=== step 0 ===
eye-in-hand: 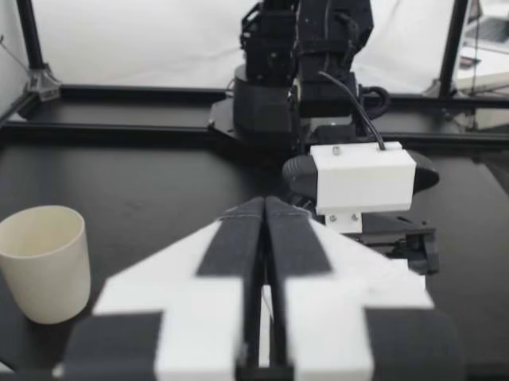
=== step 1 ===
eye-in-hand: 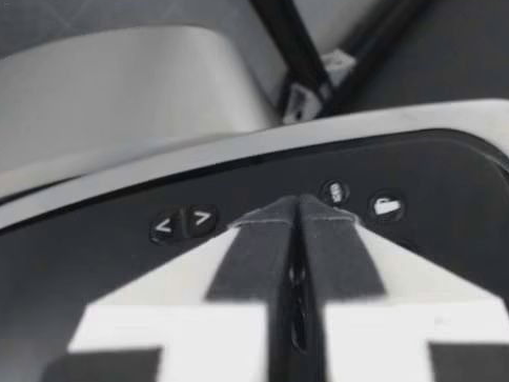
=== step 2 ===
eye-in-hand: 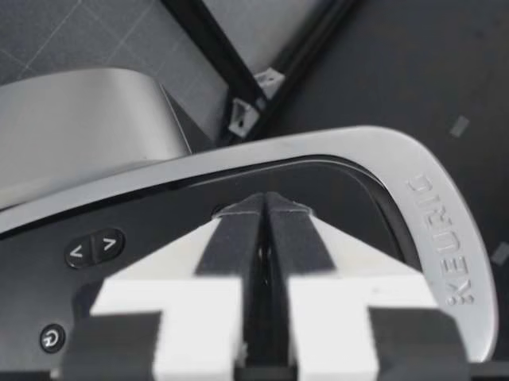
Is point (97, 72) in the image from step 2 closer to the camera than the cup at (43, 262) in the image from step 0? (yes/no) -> yes
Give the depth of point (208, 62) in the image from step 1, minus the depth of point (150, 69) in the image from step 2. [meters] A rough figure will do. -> -0.13
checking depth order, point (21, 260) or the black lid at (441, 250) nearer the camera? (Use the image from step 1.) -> black lid at (441, 250)
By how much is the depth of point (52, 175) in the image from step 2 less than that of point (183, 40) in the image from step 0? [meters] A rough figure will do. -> 0.70
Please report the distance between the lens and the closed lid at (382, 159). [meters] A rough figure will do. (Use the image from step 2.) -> 0.17
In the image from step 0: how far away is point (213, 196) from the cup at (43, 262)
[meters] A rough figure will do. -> 0.24
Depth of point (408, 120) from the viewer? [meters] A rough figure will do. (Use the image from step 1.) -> 0.20
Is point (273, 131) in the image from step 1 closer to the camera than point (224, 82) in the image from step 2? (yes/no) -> yes
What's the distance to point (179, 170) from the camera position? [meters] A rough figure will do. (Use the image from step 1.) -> 0.21
